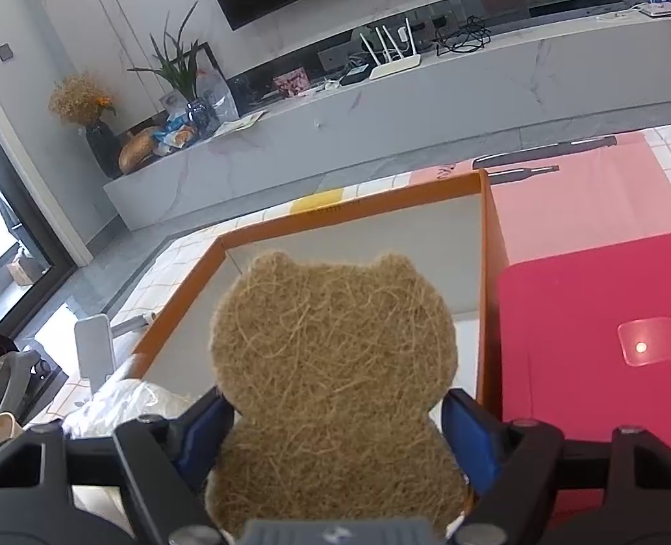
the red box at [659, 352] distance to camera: 137 mm
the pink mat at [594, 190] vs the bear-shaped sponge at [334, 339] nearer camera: the bear-shaped sponge
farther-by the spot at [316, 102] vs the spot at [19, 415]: 403 mm
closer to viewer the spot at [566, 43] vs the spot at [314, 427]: the spot at [314, 427]
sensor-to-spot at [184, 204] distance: 2255 mm
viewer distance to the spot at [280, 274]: 118 mm
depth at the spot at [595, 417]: 131 mm
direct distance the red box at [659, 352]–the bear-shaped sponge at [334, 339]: 113 mm
